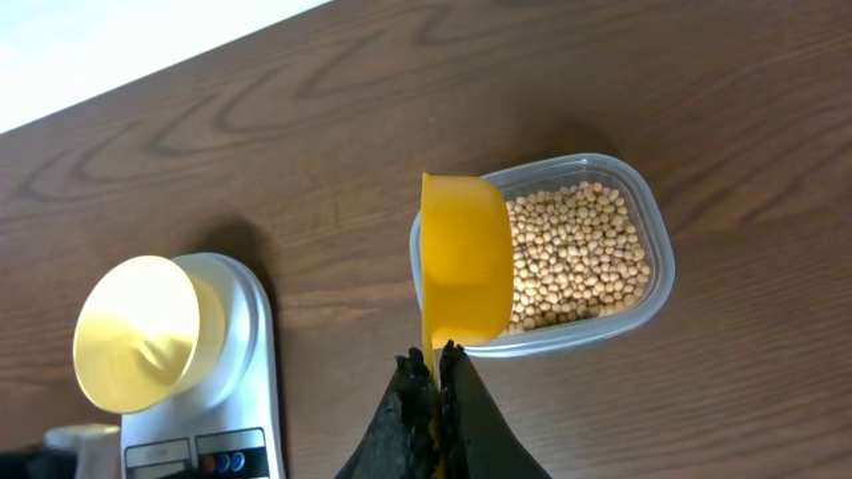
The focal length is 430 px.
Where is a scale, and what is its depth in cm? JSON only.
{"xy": [208, 430], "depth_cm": 36.0}
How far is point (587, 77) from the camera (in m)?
0.378
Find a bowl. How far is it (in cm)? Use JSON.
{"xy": [561, 172], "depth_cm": 29.0}
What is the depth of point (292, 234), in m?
0.413
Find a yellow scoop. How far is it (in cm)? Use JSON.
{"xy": [466, 234], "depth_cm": 10.3}
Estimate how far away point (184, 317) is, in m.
0.370
